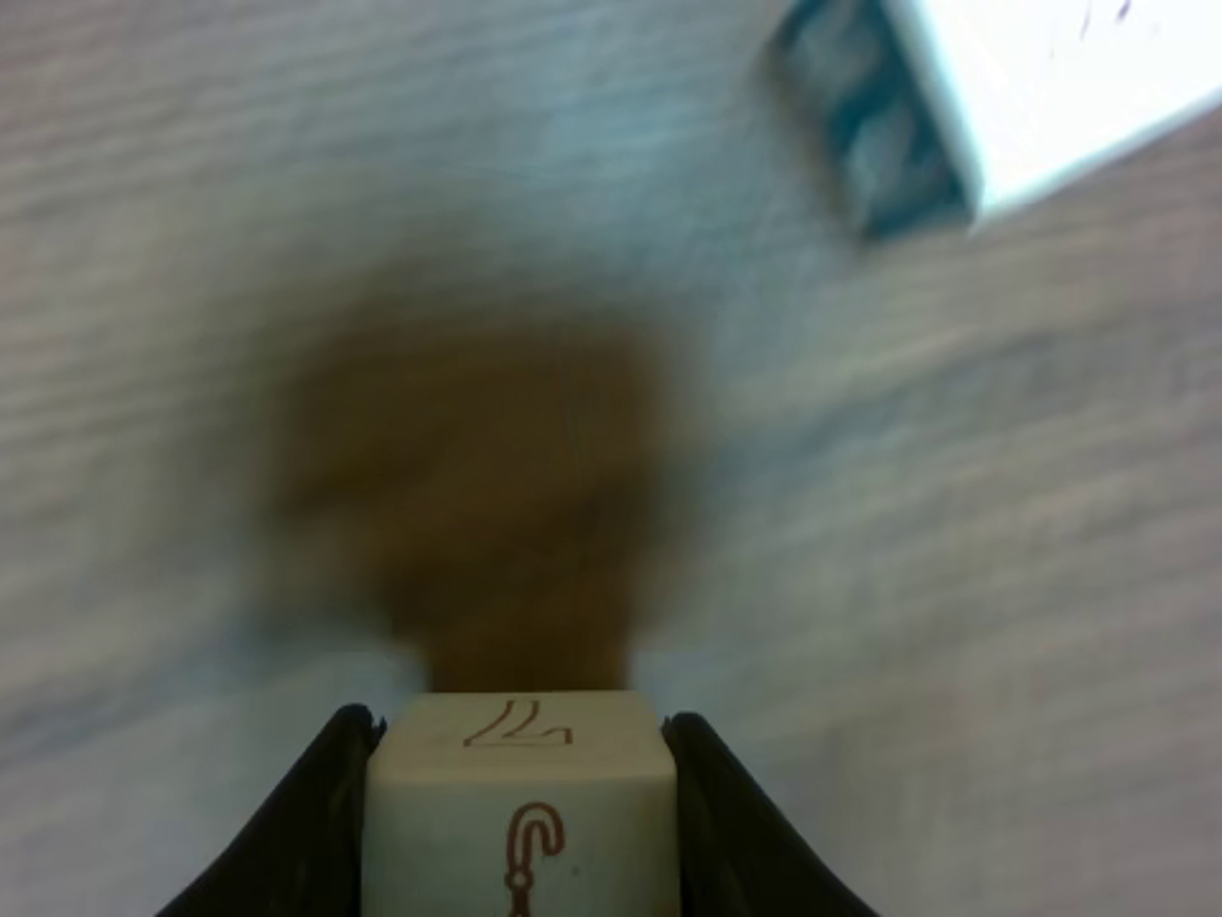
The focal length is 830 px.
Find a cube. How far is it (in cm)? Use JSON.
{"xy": [518, 811], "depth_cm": 7.5}
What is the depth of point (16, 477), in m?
0.108
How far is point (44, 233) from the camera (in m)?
0.103
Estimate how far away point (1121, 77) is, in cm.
7.5
